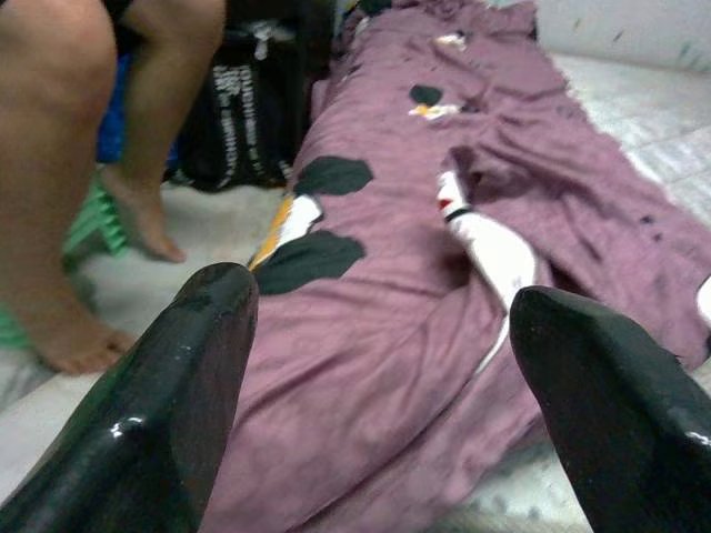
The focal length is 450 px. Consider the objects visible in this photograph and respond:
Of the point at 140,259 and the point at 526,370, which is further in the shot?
the point at 140,259

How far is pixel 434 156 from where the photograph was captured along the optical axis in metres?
0.55

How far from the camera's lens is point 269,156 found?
1183mm

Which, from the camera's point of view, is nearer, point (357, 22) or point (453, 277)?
point (453, 277)

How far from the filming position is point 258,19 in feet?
3.23

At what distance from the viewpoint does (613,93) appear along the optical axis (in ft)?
3.15

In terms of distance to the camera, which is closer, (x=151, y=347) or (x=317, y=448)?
(x=151, y=347)

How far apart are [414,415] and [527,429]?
50 millimetres

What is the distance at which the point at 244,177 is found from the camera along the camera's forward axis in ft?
3.94

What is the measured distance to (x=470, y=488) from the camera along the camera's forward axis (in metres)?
0.19

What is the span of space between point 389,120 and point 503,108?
17.9 cm

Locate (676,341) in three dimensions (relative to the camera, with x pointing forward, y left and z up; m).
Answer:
(0.294, -0.208, -0.051)

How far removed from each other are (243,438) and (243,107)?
1025 mm

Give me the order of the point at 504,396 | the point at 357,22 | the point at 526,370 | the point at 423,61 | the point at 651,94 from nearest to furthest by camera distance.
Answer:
1. the point at 526,370
2. the point at 504,396
3. the point at 423,61
4. the point at 651,94
5. the point at 357,22

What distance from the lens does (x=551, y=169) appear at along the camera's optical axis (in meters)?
0.34

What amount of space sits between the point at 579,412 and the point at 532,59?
1.07 meters

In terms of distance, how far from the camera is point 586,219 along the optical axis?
1.055ft

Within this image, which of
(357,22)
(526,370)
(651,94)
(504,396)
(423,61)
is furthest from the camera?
(357,22)

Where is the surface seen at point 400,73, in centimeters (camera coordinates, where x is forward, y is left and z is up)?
(78.6, -7.2, 33.3)

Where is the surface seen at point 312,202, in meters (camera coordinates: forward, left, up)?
(0.445, 0.046, 0.061)

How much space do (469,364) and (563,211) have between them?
0.17 meters

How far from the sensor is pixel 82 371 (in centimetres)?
73.2

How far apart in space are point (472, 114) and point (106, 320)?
724 mm
